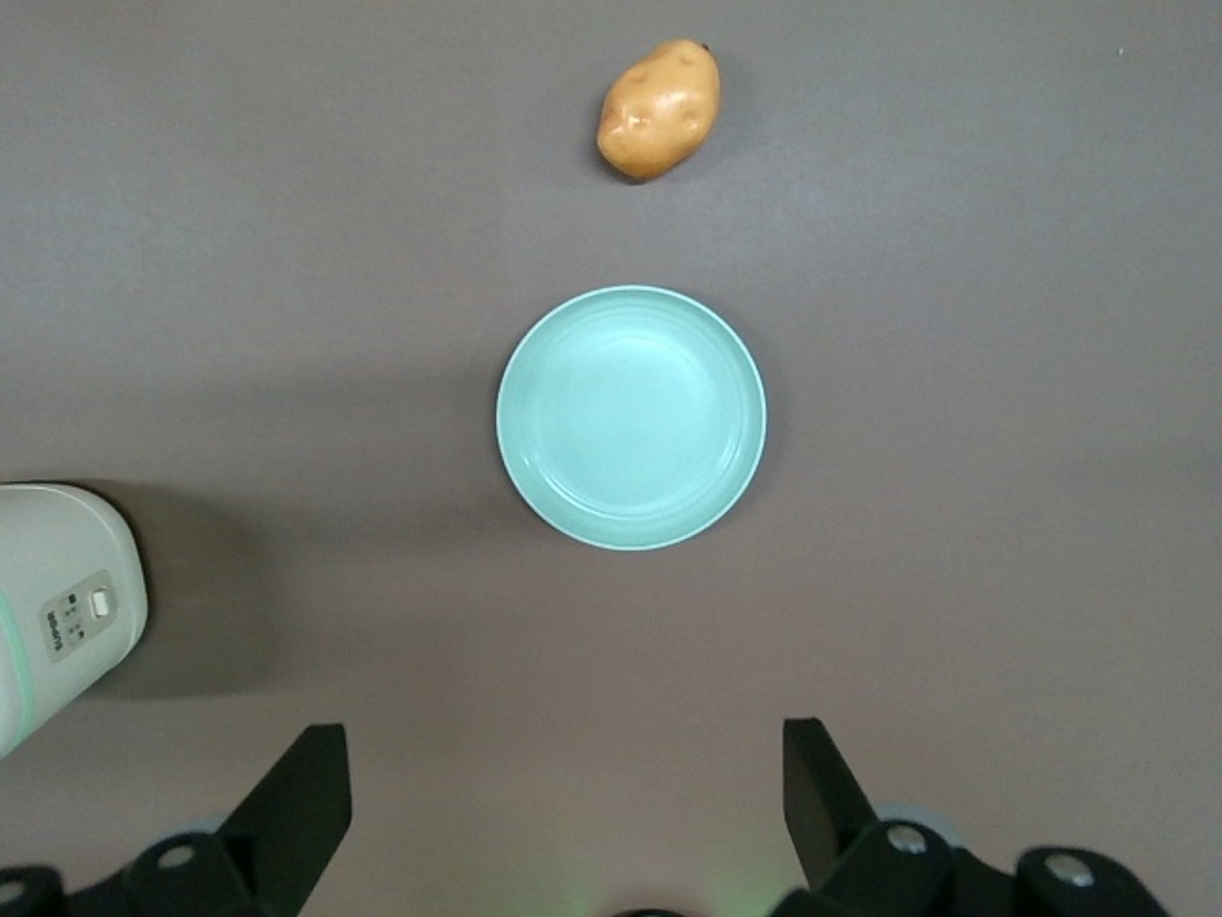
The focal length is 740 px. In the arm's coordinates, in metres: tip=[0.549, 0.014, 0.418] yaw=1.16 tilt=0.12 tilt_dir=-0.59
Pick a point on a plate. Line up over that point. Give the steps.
Plate: pixel (631, 419)
Spot straight below the gripper: (619, 396)
Error right in the image ~ 0.008 m
Error up in the image ~ -0.017 m
Image right, in the arm's axes = (cos(yaw), sin(yaw)) = (cos(1.16), sin(1.16)) = (0.399, 0.917)
Image up, in the arm's axes = (-sin(yaw), cos(yaw)) = (-0.917, 0.399)
Move = error right * image right + error up * image up = 0.008 * (0.399, 0.917) + (-0.017) * (-0.917, 0.399) = (0.019, 0.001) m
Target = tip + move = (0.549, 0.014) + (0.019, 0.001) = (0.568, 0.015) m
Distance to move = sqrt(0.019**2 + 0.001**2) = 0.019 m
Already lined up (within 0.02 m)? 0.019 < 0.02, so yes
